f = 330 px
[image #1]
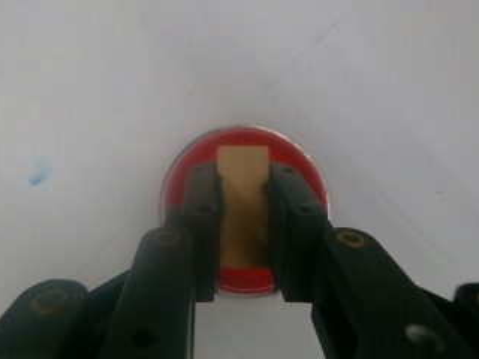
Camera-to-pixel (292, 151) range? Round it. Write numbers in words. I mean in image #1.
sixteen centimetres

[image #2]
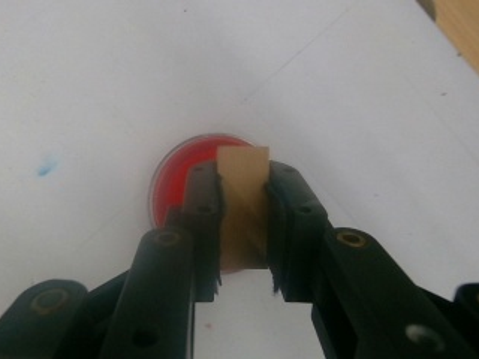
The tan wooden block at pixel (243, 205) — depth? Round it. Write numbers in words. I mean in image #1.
ten centimetres

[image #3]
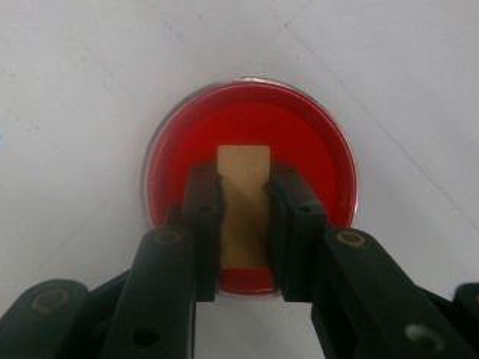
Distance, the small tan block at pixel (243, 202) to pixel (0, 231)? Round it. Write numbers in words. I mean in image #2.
fifteen centimetres

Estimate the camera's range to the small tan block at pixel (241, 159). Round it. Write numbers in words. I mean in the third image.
nine centimetres

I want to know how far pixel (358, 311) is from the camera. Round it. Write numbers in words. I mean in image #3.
six centimetres

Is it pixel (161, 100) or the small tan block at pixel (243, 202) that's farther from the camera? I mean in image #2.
pixel (161, 100)

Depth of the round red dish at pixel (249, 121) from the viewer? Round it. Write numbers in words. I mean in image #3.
twelve centimetres

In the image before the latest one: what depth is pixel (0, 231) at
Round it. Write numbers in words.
seventeen centimetres

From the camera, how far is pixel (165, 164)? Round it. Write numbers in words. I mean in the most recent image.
eleven centimetres

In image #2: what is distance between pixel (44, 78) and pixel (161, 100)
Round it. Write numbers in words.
seven centimetres

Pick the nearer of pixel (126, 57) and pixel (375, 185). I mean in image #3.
pixel (126, 57)

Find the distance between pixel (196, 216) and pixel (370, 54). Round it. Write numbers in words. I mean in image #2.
twenty-one centimetres

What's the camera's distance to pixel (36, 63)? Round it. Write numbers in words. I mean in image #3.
twelve centimetres

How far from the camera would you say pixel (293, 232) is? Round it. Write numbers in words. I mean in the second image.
eight centimetres

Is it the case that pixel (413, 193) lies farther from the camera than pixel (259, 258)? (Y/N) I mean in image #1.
Y

